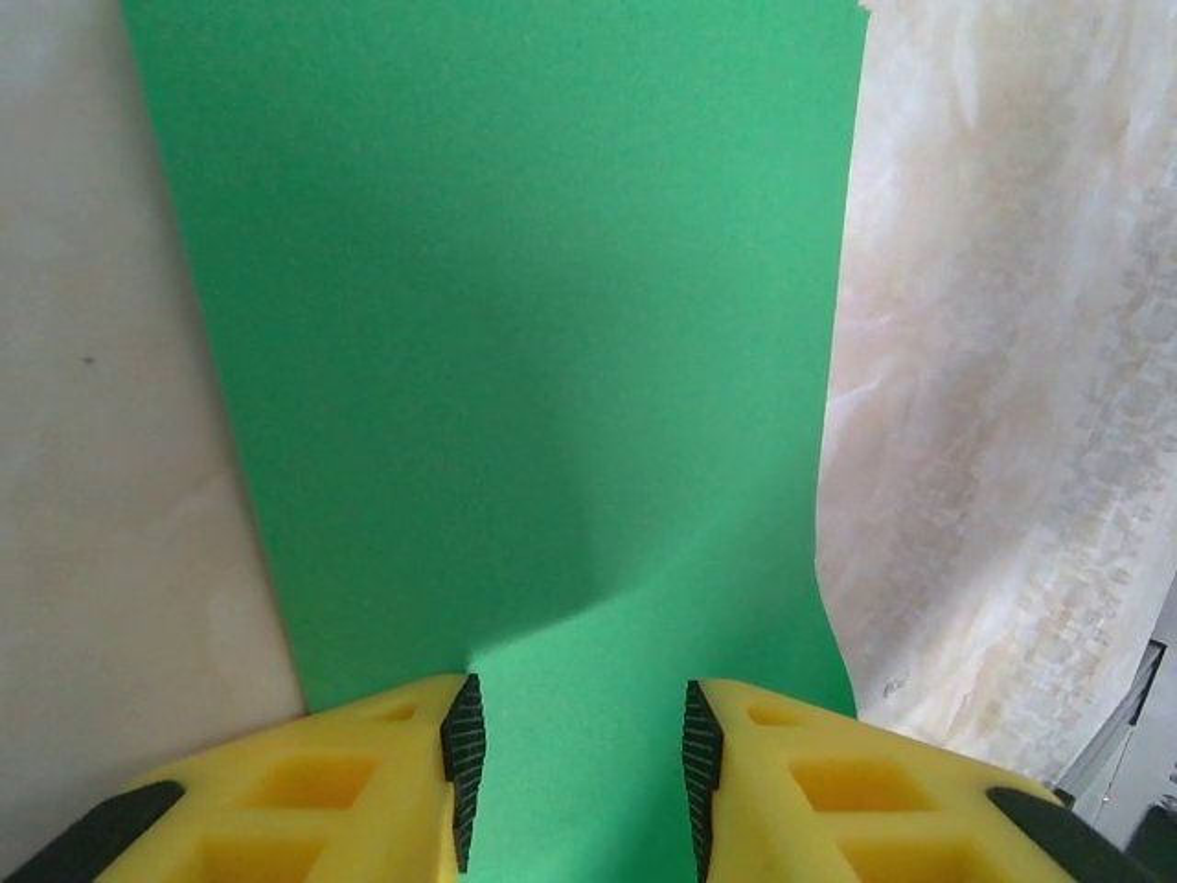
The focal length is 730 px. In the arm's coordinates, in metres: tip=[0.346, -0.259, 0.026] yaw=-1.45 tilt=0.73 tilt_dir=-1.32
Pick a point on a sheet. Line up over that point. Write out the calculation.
Sheet: pixel (536, 332)
Where the gripper would land: (534, 674)
Offset right in the picture: about 0.001 m
Offset up in the picture: about 0.048 m
Picture right, in the arm's axes = (cos(yaw), sin(yaw)) = (cos(-1.45), sin(-1.45)) = (0.121, -0.993)
Picture up, in the arm's axes = (-sin(yaw), cos(yaw)) = (0.993, 0.121)
Move = offset right * picture right + offset up * picture up = 0.001 * (0.121, -0.993) + 0.048 * (0.993, 0.121) = (0.048, 0.005) m
Goal = tip + move = (0.346, -0.259) + (0.048, 0.005) = (0.394, -0.254) m
Length of the move = sqrt(0.048^2 + 0.005^2) = 0.048 m
Already lined up (within 0.02 m)? 0.048 >= 0.02, so no
